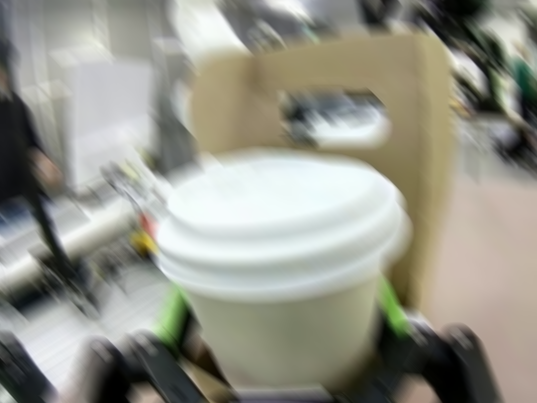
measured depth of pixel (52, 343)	47.0 centimetres.
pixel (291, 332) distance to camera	8.0 centimetres.
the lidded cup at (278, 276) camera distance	7.1 centimetres.
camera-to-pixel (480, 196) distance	46.4 centimetres.
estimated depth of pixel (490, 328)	20.5 centimetres.
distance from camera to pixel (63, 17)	205.6 centimetres.
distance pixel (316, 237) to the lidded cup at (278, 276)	1.3 centimetres.
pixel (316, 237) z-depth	7.2 centimetres.
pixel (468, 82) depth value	155.4 centimetres.
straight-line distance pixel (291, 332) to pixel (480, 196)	54.3 centimetres.
